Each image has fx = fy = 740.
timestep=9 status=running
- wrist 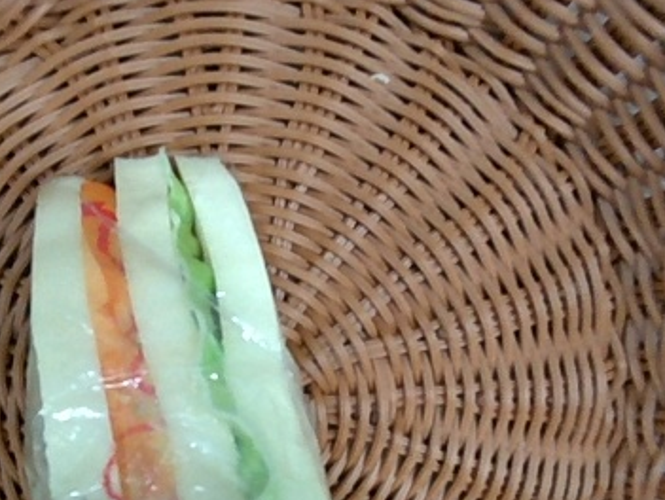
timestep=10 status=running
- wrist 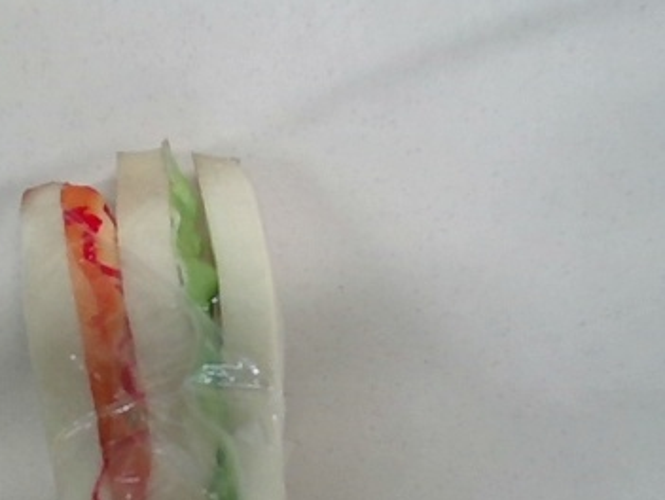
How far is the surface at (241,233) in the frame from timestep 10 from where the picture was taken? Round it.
About 15 centimeters
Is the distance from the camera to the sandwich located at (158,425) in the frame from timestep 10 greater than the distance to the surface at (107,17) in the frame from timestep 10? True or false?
False
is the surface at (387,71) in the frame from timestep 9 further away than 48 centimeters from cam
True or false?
False
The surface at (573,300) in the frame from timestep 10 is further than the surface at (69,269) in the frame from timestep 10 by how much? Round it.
About 6 centimeters
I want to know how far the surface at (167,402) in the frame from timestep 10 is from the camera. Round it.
About 12 centimeters
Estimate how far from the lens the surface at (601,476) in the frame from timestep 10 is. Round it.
About 20 centimeters
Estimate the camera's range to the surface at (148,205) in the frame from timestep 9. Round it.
About 16 centimeters
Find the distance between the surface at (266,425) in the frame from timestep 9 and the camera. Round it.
About 13 centimeters
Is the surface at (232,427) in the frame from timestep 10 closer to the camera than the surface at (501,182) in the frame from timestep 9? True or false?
True
